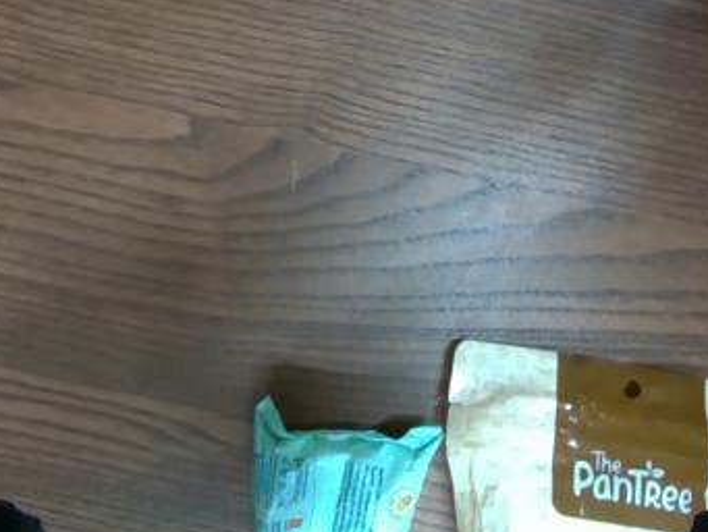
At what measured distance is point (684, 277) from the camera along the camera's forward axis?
295 millimetres

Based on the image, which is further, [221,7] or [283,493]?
[221,7]

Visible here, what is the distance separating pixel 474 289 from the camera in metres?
0.293

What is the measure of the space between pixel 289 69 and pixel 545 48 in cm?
10.9

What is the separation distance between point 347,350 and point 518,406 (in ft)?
0.247

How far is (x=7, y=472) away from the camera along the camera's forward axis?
0.952 ft

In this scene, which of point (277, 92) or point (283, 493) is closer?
point (283, 493)

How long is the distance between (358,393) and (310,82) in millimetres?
135

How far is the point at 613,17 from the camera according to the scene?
293mm

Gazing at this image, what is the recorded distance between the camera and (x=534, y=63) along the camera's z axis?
0.293 m

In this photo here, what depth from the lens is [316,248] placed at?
0.292m

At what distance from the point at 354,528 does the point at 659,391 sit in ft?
0.465

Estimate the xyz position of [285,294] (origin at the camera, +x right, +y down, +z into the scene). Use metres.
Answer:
(-0.030, 0.012, 0.292)

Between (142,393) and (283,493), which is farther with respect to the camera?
(142,393)

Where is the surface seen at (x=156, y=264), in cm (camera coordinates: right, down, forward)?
(-8.5, 0.0, 29.1)

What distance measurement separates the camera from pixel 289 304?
29.2cm

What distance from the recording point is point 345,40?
0.291 metres

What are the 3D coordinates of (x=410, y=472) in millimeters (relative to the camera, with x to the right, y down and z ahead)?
(22, 82, 264)

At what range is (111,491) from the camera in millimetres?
291

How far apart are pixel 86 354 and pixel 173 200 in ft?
0.252

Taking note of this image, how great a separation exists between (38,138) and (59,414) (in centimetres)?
11.9
